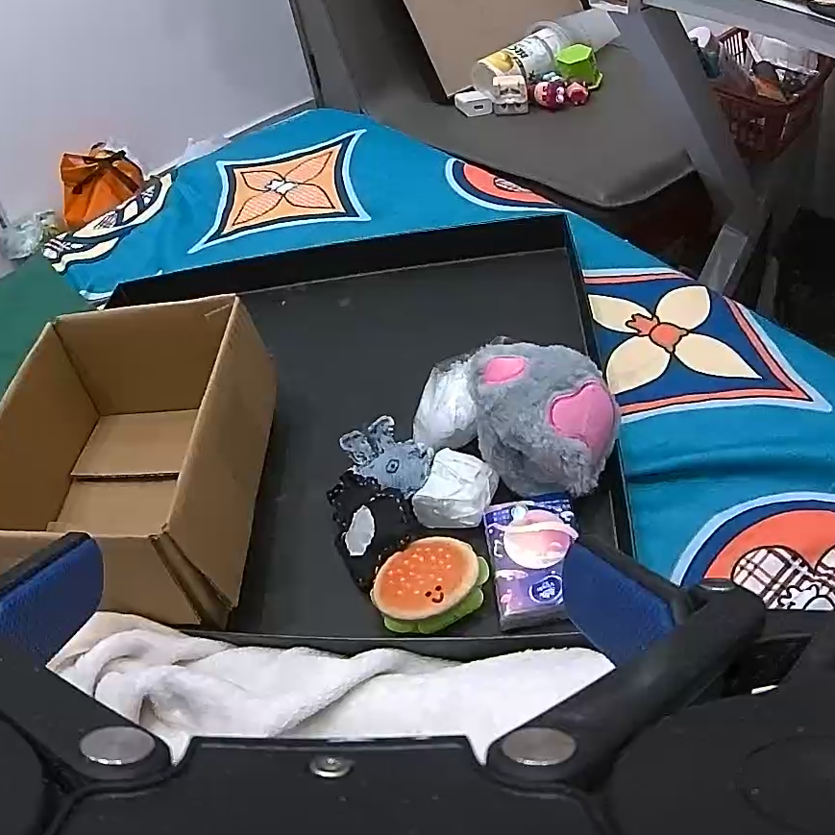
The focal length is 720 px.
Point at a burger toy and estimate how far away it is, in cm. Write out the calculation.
Pixel: (426, 582)
Edge pixels: (379, 611), (479, 557)
Size in the image = sqrt((479 - 379)^2 + (611 - 557)^2) = 114 px
Real size ≈ 6.0 cm
Distance from the camera = focal length * real size / size in the image = 720 * 6.0 / 114 = 37.9 cm
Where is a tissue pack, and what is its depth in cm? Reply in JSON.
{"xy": [535, 558], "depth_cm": 35.8}
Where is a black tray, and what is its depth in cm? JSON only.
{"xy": [405, 330], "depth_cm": 53.9}
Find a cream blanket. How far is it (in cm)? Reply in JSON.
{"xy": [291, 678], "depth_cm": 31.1}
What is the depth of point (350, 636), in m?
0.370
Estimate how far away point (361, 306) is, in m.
0.570
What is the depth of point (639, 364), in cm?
45.9
